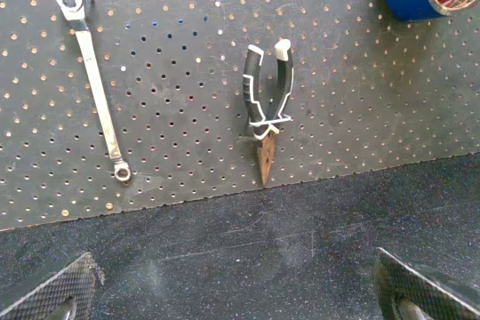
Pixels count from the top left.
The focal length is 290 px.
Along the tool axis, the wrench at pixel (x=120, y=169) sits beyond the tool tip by 21.4 cm.
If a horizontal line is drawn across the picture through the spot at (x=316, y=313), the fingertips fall above it.
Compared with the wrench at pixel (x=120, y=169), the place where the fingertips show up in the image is lower.
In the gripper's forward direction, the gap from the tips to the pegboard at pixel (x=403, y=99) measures 30.1 cm.
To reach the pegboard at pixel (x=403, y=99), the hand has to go right.
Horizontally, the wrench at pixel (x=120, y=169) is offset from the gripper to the left.
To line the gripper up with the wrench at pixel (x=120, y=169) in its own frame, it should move 13.6 cm left and 8.3 cm down.
